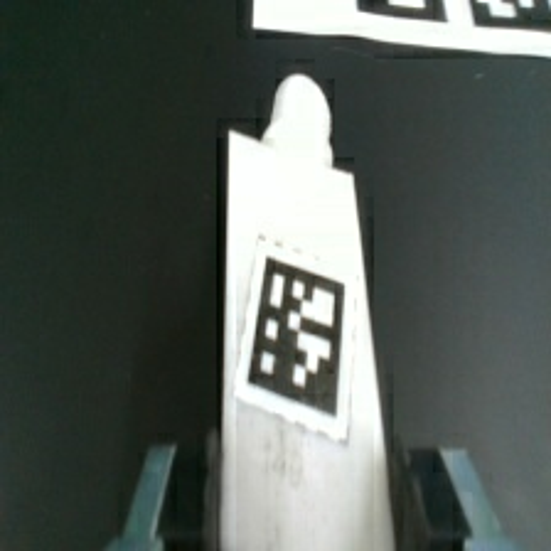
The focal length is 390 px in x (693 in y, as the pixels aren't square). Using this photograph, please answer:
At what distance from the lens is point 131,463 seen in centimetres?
12.8

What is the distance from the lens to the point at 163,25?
0.628ft

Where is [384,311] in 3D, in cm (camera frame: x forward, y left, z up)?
(15.1, -4.1, -0.9)

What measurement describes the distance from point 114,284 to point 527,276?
16.6 centimetres

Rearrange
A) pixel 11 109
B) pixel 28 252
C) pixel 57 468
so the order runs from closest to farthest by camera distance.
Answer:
pixel 57 468 < pixel 28 252 < pixel 11 109

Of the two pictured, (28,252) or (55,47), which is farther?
(55,47)

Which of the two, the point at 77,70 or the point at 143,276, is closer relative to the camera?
the point at 143,276

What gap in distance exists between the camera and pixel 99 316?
0.142m

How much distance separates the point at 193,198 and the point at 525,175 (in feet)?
0.491

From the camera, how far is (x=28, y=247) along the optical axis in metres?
0.149

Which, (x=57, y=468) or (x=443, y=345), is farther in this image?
(x=443, y=345)

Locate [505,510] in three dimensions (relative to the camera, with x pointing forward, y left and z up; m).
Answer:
(0.132, -0.077, -0.046)

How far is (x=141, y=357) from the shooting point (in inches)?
5.46

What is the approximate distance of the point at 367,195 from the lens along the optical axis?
168mm

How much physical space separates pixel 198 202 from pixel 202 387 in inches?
1.81

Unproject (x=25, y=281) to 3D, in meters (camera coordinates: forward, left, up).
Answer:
(0.144, 0.094, -0.002)

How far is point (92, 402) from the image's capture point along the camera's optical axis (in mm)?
133

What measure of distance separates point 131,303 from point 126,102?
59mm

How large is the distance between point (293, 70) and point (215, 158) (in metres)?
0.048

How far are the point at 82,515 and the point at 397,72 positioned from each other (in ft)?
0.560

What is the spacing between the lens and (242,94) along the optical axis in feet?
0.593

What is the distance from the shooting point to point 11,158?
16.1 cm

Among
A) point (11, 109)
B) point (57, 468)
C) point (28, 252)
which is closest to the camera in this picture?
point (57, 468)
